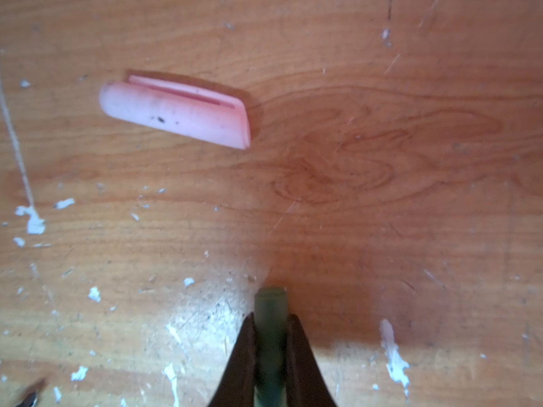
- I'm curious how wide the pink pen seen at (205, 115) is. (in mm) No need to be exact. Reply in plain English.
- 18 mm
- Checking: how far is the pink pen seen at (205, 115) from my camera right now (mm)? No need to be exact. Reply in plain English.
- Close to 83 mm.
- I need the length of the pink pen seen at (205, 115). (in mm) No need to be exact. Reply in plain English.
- It's about 57 mm long.
